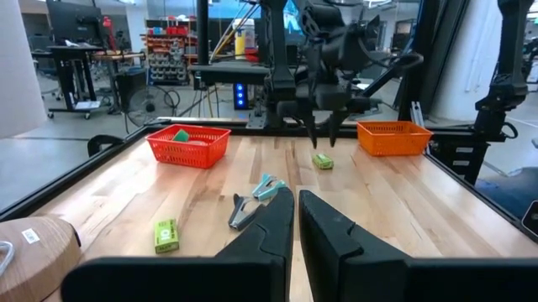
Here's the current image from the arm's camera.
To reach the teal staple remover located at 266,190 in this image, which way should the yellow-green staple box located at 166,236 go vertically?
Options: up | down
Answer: up
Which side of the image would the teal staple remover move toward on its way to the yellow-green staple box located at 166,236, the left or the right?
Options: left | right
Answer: left
